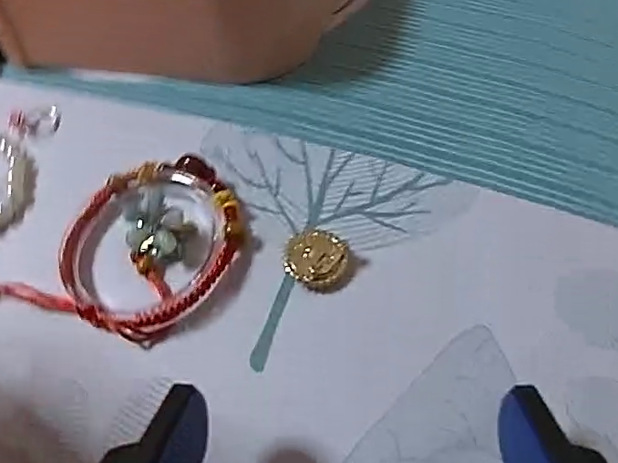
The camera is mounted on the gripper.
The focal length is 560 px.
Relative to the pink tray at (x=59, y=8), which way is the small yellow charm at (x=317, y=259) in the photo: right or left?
right
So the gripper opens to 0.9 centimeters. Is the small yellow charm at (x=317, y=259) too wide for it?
yes
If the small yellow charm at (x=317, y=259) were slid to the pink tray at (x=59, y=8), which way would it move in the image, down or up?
up
